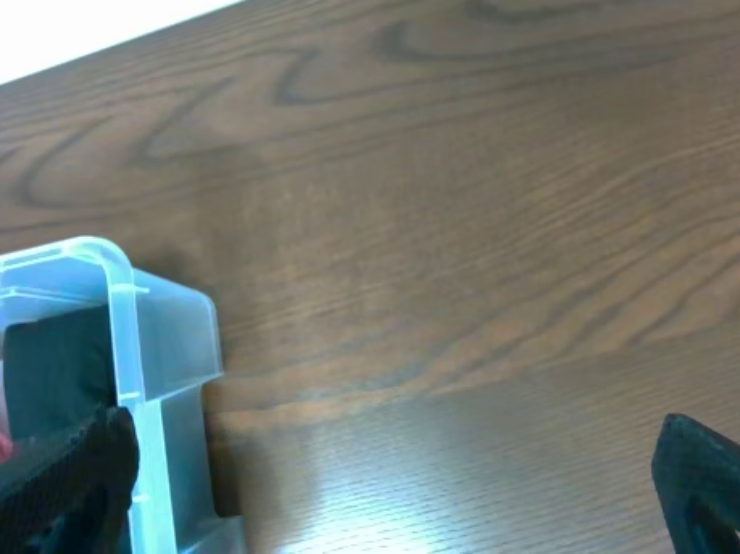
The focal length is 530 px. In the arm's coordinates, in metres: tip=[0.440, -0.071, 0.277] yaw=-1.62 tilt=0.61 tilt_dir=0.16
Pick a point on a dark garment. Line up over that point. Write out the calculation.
Dark garment: pixel (57, 350)
Where the gripper would land: (456, 376)
Gap right in the image ≈ -0.274 m
Gap up in the image ≈ 0.018 m
Image right, in the arm's axes = (cos(yaw), sin(yaw)) = (cos(-1.62), sin(-1.62)) = (-0.049, -0.999)
Image up, in the arm's axes = (-sin(yaw), cos(yaw)) = (0.999, -0.049)
Move = gap right × image right + gap up × image up = -0.274 × (-0.049, -0.999) + 0.018 × (0.999, -0.049) = (0.031, 0.273) m
Goal = tip + move = (0.440, -0.071) + (0.031, 0.273) = (0.471, 0.202) m
Length of the move = √(0.031² + 0.273²) = 0.275 m
Lined up already (within 0.02 m)? 0.275 ≥ 0.02, so no
